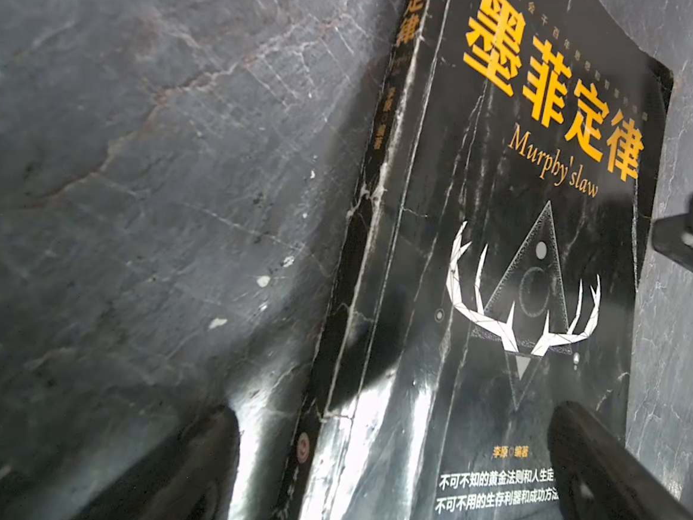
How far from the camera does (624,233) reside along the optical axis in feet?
0.56

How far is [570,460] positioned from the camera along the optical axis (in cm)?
8.4

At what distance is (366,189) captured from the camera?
0.349 ft

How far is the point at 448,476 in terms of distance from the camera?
4.85 inches

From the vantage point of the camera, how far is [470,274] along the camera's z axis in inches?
4.73

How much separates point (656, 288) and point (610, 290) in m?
0.10

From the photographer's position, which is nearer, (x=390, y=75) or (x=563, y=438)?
(x=563, y=438)

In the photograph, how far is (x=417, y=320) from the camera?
11.1 cm

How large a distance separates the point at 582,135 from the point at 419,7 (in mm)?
88

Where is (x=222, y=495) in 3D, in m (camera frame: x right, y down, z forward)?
(-0.026, 0.046, 0.097)

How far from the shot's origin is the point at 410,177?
0.10m

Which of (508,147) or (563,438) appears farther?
(508,147)

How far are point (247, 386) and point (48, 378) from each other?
38 mm

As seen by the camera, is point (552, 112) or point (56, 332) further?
point (552, 112)

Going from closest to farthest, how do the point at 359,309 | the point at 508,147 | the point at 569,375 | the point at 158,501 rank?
the point at 158,501, the point at 359,309, the point at 508,147, the point at 569,375

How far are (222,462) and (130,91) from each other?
0.245 ft

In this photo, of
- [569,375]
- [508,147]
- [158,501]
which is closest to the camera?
[158,501]

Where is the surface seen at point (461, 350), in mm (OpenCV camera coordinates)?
(35, 25, 121)

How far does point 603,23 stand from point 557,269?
10.0cm

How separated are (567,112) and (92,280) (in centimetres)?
15.5

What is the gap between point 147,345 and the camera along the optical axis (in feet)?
0.30

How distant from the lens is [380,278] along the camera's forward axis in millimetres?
103

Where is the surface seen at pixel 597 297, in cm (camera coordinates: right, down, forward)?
(10.8, 1.5, 16.2)
